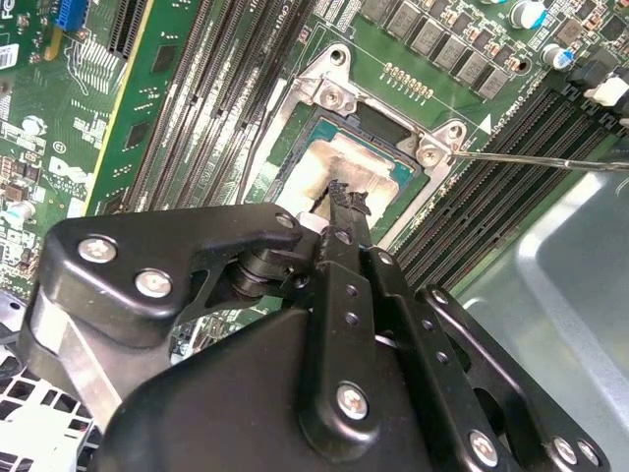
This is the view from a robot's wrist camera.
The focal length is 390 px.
Estimate the distance between the camera and the point at (387, 164).
(A) 0.159 m (B) 0.326 m
A
I'd like to know which is nearer the camera: the point at (230, 381) or the point at (168, 78).
(A) the point at (230, 381) (B) the point at (168, 78)
A
What depth does the camera see the point at (292, 198) at?
(A) 0.167 m (B) 0.082 m
A
How far away from the viewer does the point at (53, 352) sit?
(A) 0.138 m (B) 0.070 m
B
How much distance separates the camera from the point at (575, 169)?
(A) 0.309 m (B) 0.166 m (C) 0.576 m (D) 0.089 m
B
Where along the depth axis is the point at (409, 318), counting from the camera?
(A) 0.022 m (B) 0.095 m (C) 0.046 m
B
I'm wondering how far the point at (292, 198) is from the point at (230, 381).
(A) 0.164 m (B) 0.112 m
B
